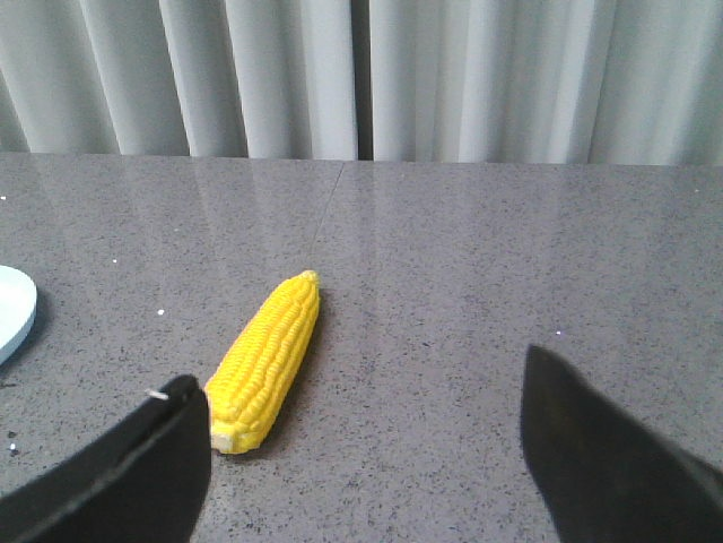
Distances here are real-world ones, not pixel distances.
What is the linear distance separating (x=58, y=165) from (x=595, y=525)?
33.25 inches

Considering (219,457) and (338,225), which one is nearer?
(219,457)

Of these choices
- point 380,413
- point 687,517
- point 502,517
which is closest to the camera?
point 687,517

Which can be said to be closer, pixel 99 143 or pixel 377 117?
pixel 377 117

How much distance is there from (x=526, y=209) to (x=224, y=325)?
35.5 cm

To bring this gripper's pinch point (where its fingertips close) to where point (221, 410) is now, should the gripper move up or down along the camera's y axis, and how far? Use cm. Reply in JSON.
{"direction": "down", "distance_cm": 5.9}

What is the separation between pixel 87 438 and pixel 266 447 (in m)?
0.12

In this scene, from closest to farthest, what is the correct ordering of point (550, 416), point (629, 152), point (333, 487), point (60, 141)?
point (550, 416)
point (333, 487)
point (629, 152)
point (60, 141)

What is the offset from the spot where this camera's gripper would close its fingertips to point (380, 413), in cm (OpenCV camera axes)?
(1.2, 7.5, 26.8)

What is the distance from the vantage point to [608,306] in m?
0.47

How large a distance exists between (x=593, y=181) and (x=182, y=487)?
67.2cm

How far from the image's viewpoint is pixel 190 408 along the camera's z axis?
10.3 centimetres

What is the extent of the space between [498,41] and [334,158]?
0.840ft

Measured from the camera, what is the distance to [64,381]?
41.7 centimetres

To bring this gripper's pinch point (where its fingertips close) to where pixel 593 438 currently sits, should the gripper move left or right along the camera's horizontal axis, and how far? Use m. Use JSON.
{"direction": "right", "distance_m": 0.033}

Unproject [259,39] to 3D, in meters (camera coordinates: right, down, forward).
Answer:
(-0.124, -0.276, 0.706)

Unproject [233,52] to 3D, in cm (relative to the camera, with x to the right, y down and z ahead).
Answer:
(-16.3, -26.8, 73.1)

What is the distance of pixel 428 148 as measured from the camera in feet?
2.50

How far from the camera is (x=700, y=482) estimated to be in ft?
0.23

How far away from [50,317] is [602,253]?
20.00 inches

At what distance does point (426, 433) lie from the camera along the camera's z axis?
0.37m

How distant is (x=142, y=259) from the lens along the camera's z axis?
563 mm

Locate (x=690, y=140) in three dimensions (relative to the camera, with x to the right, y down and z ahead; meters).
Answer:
(0.410, -0.145, 0.692)

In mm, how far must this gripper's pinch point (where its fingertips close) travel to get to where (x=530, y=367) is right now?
36

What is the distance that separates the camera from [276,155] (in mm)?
792

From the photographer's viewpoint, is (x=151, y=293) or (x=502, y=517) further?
(x=151, y=293)

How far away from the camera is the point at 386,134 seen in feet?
2.46
